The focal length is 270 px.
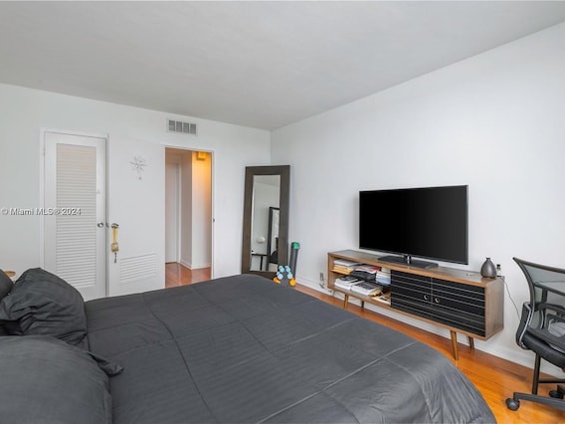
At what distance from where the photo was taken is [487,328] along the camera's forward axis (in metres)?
2.12

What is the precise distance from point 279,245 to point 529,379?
10.0ft

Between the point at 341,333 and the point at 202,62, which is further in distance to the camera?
the point at 202,62

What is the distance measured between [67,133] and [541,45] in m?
4.69

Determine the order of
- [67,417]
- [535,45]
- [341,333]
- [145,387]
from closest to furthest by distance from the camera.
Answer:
1. [67,417]
2. [145,387]
3. [341,333]
4. [535,45]

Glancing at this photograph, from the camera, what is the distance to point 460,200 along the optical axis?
2424 millimetres

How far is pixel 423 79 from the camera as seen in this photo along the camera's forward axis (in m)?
2.83

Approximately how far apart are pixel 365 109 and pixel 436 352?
9.34 feet

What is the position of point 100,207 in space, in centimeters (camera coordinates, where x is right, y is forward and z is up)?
(-233, 338, 6)

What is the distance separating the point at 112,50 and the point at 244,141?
2.55m

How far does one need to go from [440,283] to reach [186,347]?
6.92ft

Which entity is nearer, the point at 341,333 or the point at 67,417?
the point at 67,417

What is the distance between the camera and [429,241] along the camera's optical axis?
2.63 meters

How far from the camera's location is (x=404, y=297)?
8.61 ft

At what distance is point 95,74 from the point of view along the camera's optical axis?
2658 mm

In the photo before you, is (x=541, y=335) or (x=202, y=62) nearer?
(x=541, y=335)

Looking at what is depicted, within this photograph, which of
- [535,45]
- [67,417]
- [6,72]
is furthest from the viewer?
[6,72]

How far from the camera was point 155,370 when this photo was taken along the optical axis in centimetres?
107

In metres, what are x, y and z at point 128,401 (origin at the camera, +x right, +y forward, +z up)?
(-0.52, 0.90, -0.64)

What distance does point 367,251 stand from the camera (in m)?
3.37

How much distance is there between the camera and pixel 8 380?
2.29 feet

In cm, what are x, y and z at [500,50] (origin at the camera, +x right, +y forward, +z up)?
(181, 234, 134)

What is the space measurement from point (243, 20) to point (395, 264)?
2468 millimetres
